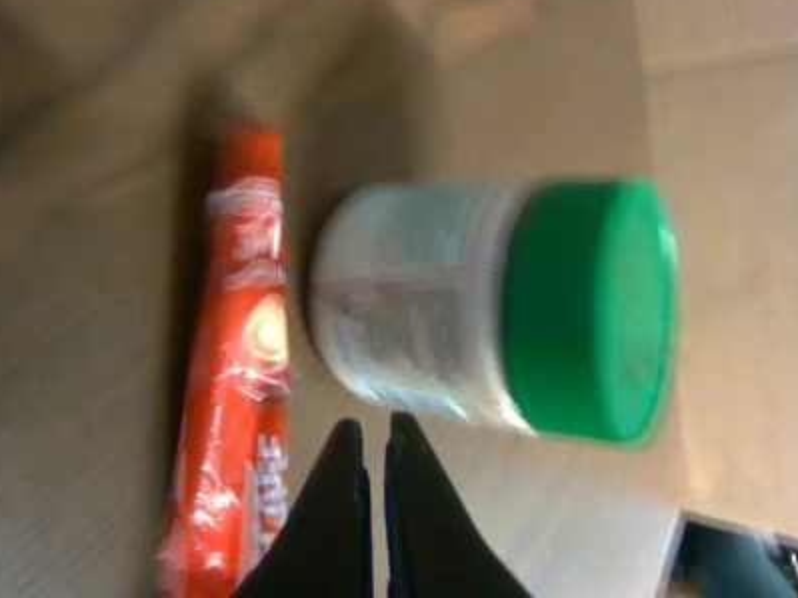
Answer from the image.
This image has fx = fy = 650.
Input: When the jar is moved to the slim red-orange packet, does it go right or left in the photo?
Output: left
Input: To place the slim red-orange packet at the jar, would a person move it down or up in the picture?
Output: up
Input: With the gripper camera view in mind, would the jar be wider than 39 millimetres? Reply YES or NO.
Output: YES
